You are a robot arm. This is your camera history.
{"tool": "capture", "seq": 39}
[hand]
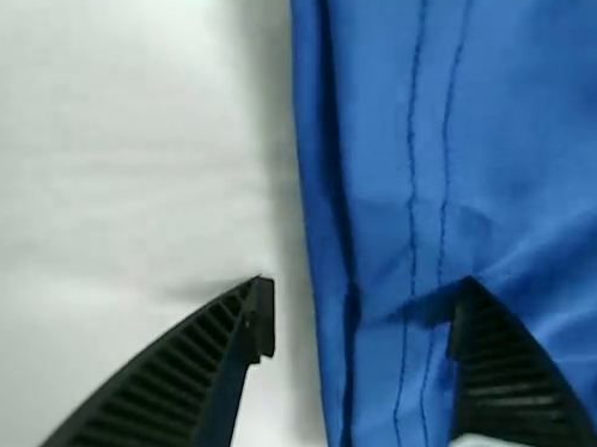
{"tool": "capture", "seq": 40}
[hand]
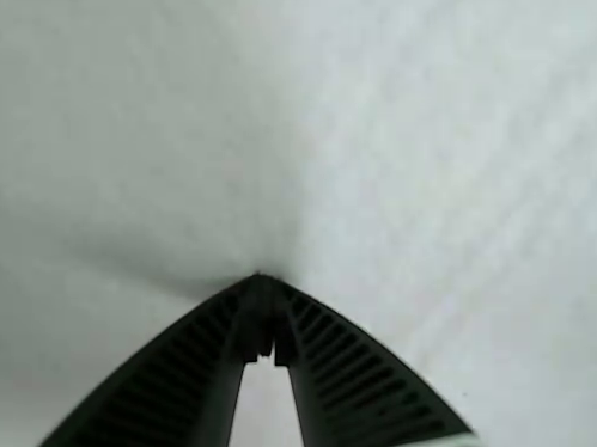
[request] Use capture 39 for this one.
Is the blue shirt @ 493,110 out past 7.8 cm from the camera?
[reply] Yes.
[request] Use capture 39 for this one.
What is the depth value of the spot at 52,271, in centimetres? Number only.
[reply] 11.9
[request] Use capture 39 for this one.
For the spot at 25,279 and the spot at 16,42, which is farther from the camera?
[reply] spot at 25,279
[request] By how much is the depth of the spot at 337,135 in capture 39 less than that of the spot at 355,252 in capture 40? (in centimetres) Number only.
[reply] 4.3
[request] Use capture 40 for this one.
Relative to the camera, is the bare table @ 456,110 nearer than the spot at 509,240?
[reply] Yes.
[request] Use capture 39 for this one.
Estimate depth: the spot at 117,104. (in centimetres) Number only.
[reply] 10.3
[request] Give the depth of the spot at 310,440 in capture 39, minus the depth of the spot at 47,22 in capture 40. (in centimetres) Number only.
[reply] 4.5
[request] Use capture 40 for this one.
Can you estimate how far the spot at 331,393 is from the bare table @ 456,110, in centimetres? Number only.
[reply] 7.2
